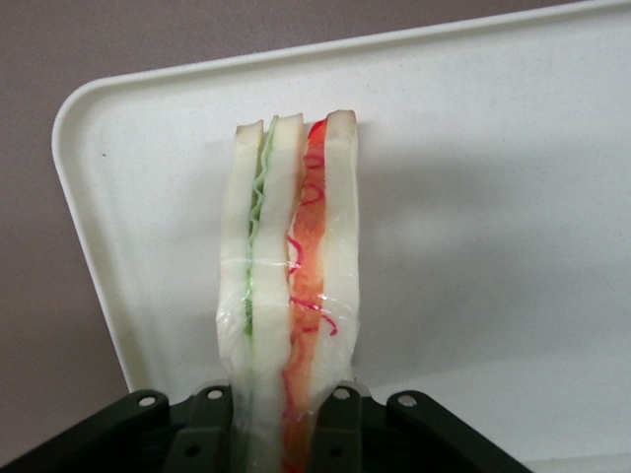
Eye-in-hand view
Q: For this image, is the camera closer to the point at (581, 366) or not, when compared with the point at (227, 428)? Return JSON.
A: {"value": false}
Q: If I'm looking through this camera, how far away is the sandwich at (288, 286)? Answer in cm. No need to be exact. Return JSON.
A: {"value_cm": 12}
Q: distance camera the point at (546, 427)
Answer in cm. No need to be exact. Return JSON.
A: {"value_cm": 23}
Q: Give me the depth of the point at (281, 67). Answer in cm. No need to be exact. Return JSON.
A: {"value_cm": 18}
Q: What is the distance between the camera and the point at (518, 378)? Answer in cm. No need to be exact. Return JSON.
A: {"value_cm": 22}
